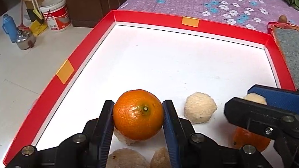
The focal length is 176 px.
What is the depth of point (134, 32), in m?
0.267
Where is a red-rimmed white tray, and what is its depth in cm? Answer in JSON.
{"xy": [192, 28], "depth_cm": 25.1}
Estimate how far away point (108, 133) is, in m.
0.091
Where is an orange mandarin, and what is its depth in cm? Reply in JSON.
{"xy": [138, 118], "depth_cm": 9.7}
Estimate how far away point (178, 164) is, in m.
0.067
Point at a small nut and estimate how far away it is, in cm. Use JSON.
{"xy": [282, 19], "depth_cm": 27.9}
